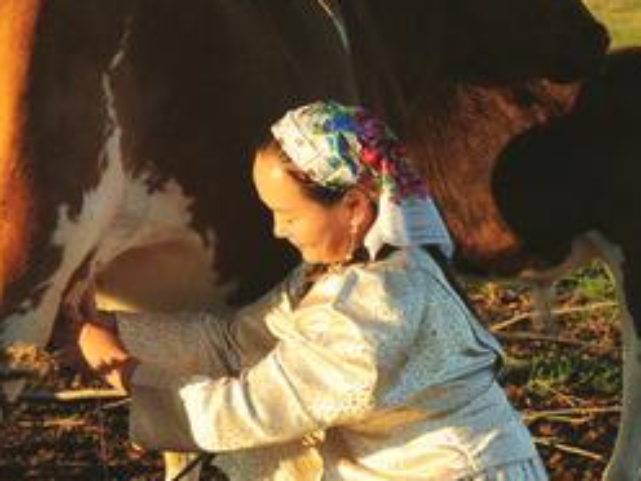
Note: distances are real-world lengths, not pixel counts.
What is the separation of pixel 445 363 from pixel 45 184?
905 mm

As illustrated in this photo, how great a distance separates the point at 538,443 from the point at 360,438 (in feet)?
9.16

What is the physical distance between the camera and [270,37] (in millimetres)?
5383

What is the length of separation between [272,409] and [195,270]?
2.29 ft

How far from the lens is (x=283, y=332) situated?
4923 millimetres

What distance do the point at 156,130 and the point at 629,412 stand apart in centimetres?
245

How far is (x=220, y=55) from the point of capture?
5141 mm

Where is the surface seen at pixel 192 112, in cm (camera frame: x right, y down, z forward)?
(-28, -28, 508)

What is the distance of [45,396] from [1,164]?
295 centimetres

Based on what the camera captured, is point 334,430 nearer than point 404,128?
Yes

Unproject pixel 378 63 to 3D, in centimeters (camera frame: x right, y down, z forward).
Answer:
(16, -49, 644)

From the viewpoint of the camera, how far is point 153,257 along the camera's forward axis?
526cm

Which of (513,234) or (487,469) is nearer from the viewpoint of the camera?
(487,469)

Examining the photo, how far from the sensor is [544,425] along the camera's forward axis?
7.93 m

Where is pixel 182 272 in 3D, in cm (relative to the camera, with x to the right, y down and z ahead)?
(-32, 7, 530)

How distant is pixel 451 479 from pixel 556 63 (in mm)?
2732

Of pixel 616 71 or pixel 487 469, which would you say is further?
pixel 616 71

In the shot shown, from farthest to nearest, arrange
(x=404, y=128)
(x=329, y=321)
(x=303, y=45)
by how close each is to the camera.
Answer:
(x=404, y=128)
(x=303, y=45)
(x=329, y=321)

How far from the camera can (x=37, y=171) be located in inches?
179

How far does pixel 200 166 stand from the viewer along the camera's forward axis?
16.8 feet

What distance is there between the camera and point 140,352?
4.98m

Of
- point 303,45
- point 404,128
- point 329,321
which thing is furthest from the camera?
point 404,128

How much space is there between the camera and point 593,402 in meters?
8.15
